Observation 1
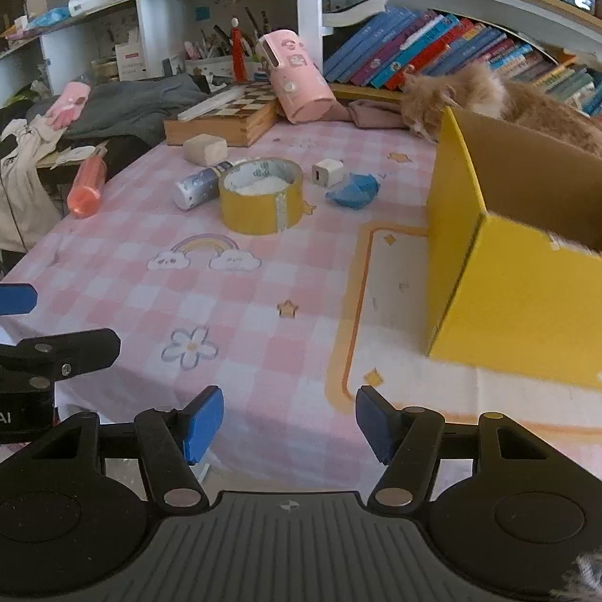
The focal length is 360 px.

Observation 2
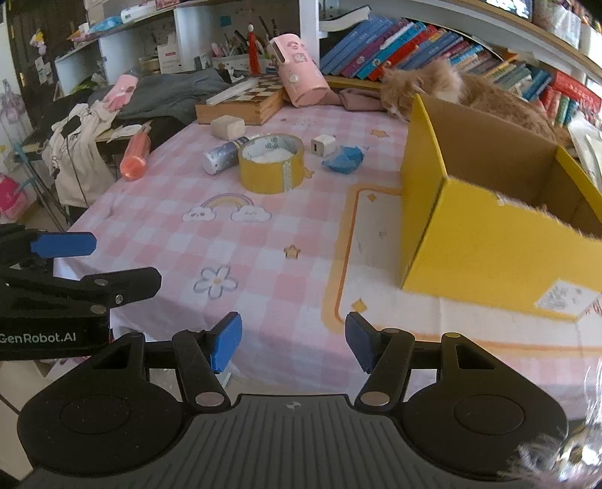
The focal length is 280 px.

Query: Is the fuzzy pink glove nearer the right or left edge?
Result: Left
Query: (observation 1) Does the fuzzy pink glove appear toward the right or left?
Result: Left
